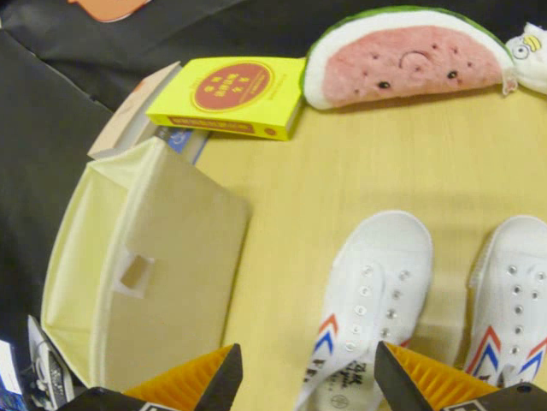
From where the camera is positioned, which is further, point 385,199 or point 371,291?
point 385,199

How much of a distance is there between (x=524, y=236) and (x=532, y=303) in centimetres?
6.3

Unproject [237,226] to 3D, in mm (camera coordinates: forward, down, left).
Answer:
(324, 28, 43)

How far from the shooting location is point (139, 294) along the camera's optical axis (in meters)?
0.20

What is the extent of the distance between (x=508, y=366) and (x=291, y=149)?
14.75 inches

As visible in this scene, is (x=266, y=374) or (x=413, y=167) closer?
(x=266, y=374)

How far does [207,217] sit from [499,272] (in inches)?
10.90

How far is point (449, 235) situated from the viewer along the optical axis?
0.738 feet

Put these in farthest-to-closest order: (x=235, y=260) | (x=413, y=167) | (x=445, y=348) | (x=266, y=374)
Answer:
(x=235, y=260) > (x=413, y=167) > (x=266, y=374) > (x=445, y=348)

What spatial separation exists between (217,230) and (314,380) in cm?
19.7

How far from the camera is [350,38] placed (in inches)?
10.02

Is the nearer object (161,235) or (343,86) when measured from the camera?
(161,235)

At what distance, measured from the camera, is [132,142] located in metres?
0.46

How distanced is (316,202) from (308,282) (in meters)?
0.11

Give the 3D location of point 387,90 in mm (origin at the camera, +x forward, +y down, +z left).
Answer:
(291, -167, -133)

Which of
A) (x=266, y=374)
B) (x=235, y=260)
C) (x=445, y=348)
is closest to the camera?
(x=445, y=348)

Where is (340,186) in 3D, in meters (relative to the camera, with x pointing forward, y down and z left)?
(0.313, -0.026, -0.077)

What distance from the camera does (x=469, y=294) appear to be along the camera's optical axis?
188 mm

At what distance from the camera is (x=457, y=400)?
5.7 cm

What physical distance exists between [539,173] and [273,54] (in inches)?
22.85

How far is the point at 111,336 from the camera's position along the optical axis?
0.555 feet

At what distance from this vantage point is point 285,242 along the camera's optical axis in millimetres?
313

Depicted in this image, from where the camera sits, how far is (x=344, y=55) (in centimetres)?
27.0
